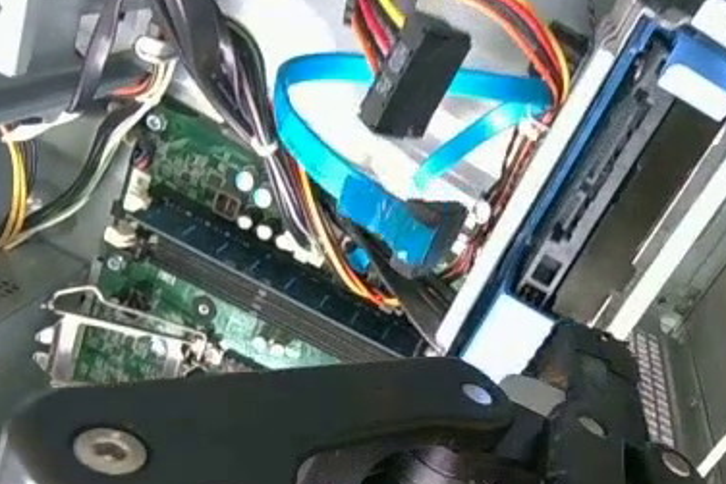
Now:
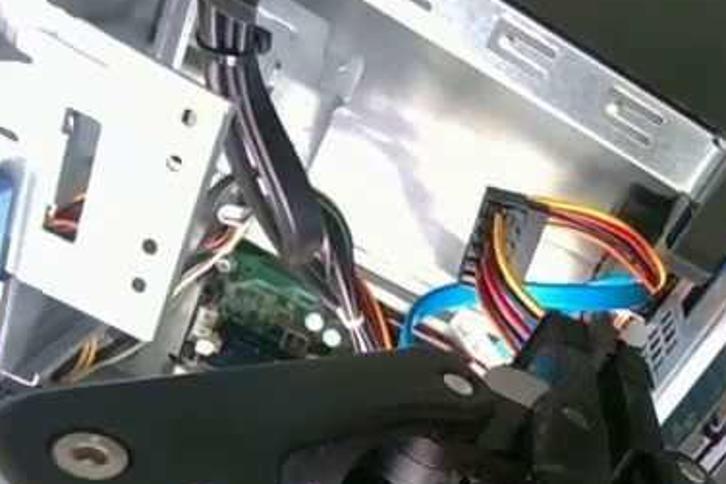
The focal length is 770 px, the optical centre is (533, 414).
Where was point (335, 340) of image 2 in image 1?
[264, 199]
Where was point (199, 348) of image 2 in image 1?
[127, 204]
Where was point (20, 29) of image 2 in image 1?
out of view
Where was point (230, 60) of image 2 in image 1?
out of view
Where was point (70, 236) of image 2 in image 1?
out of view
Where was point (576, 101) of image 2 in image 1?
out of view
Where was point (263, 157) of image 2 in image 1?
out of view
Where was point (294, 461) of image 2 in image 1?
on the gripper
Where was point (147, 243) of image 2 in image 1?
out of view
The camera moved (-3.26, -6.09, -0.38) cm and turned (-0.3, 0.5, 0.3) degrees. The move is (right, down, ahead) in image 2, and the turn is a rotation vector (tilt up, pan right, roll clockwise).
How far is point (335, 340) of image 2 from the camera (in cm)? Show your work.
Match in image 1: (264, 199)
Lens distortion: small
Corrected for the turn = (264, 199) rotated by (0.3, -0.5, -0.3) degrees = (255, 195)
Disparity in y = 195 - 340 = -145 px
Pixels from centre = 195 - 414 = -219 px
Depth = (focal length × move down - pixels from centre × move ahead) / disparity = (770 × (-6.09) - (-219) × (-0.38)) / (-145) = (-4689.3 - 83.22) / (-145) = -4772.52 / (-145) = 32.9 cm
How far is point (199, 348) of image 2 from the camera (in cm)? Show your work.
Match in image 1: (127, 204)
Lens distortion: small
Corrected for the turn = (127, 204) rotated by (0.3, -0.5, -0.3) degrees = (117, 201)
Disparity in y = 201 - 348 = -147 px
Pixels from centre = 201 - 414 = -213 px
Depth = (focal length × move down - pixels from centre × move ahead) / disparity = (770 × (-6.09) - (-213) × (-0.38)) / (-147) = (-4689.3 - 80.94) / (-147) = -4770.24 / (-147) = 32.5 cm
